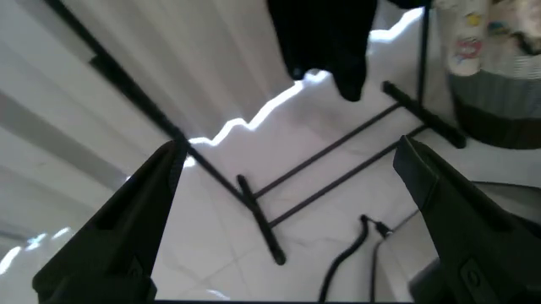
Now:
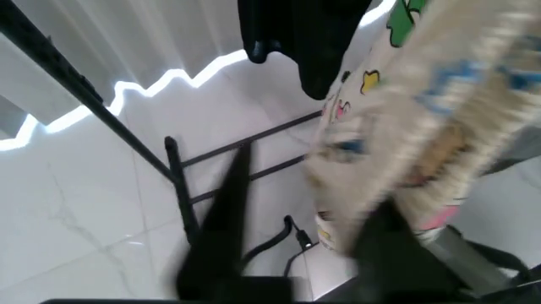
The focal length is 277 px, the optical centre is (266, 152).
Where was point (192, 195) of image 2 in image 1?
[269, 220]
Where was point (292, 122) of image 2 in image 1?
[346, 136]
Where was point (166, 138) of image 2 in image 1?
[238, 176]
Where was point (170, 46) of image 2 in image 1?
[227, 100]
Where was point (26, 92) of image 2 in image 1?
[127, 162]
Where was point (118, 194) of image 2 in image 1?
[207, 232]
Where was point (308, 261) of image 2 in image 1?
[393, 245]
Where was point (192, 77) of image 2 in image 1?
[248, 122]
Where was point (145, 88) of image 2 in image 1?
[211, 139]
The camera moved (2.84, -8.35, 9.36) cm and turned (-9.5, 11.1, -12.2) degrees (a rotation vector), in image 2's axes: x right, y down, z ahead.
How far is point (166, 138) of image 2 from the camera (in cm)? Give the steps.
In image 1: (238, 176)
Lens distortion: small
With the camera's turn undone = (238, 176) rotated by (9.5, -11.1, 12.2) degrees = (183, 118)
Shift in y = 118 - 138 = -20 px
Pixels from centre = 118 - 152 = -34 px
Depth = (focal length * move down - pixels from centre * move ahead) / shift = (277 * (-8.35) - (-34) * 9.36) / (-20) = (-2312.95 - (-318.24)) / (-20) = -1994.71 / (-20) = 99.7 cm
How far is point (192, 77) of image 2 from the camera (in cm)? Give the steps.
In image 1: (248, 122)
Lens distortion: small
With the camera's turn undone = (248, 122) rotated by (9.5, -11.1, 12.2) degrees = (204, 63)
Shift in y = 63 - 77 = -14 px
Pixels from centre = 63 - 152 = -89 px
Depth = (focal length * move down - pixels from centre * move ahead) / shift = (277 * (-8.35) - (-89) * 9.36) / (-14) = (-2312.95 - (-833.04)) / (-14) = -1479.91 / (-14) = 105.7 cm
